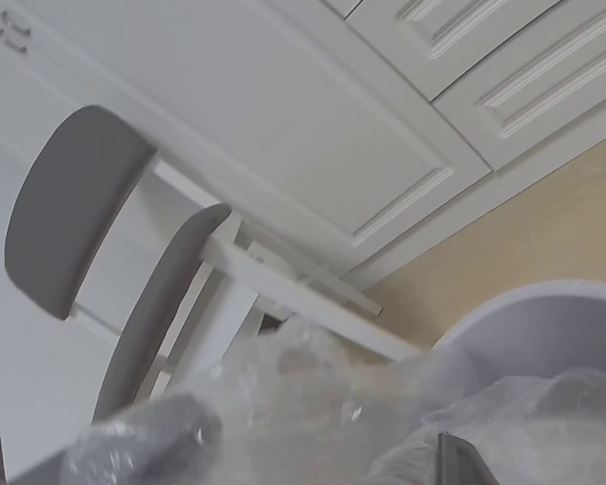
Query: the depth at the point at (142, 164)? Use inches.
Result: 25.1 in
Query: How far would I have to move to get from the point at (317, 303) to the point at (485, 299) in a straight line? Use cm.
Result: 32.5 cm
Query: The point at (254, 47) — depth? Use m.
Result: 0.519 m
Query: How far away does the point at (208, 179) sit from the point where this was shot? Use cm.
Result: 74.2 cm
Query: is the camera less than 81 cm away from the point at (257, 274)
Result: yes
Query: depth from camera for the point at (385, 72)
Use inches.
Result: 19.1 in
